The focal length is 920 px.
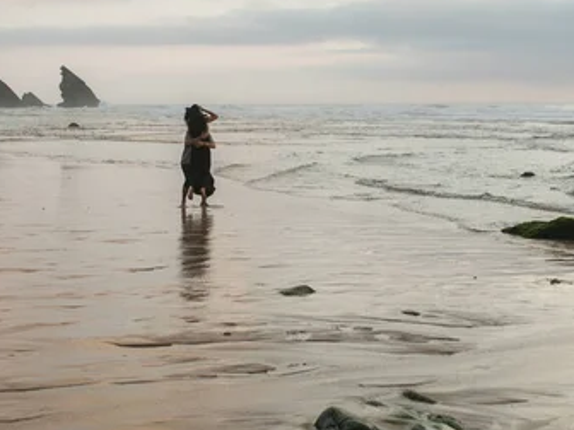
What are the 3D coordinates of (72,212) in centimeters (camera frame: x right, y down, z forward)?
(-350, -4, 1511)

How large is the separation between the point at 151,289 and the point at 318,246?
365cm

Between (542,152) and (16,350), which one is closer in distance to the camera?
(16,350)

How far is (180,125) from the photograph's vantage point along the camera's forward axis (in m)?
65.9

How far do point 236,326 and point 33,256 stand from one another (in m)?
4.15

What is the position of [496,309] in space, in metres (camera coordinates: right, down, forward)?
(1.85, 0.84, 8.05)

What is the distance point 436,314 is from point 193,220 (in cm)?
738

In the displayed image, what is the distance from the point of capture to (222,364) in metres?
5.97

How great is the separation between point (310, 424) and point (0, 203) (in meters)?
12.3

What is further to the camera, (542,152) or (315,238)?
(542,152)

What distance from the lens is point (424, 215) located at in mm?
15776

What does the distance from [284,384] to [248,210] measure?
35.6 ft

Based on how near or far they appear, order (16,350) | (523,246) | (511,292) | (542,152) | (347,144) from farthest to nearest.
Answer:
(347,144)
(542,152)
(523,246)
(511,292)
(16,350)

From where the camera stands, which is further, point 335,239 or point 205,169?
point 205,169

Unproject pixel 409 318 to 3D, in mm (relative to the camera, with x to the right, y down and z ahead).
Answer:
(1016, 859, 7595)

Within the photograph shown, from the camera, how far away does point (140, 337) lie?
6.66m

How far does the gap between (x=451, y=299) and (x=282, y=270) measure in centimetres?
218

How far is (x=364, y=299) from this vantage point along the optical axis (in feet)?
27.4

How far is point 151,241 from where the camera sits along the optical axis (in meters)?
12.1

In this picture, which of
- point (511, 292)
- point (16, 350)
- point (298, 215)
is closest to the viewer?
point (16, 350)

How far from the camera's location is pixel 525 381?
5.76 metres

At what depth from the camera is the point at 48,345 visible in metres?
6.32

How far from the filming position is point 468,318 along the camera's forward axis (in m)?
7.67
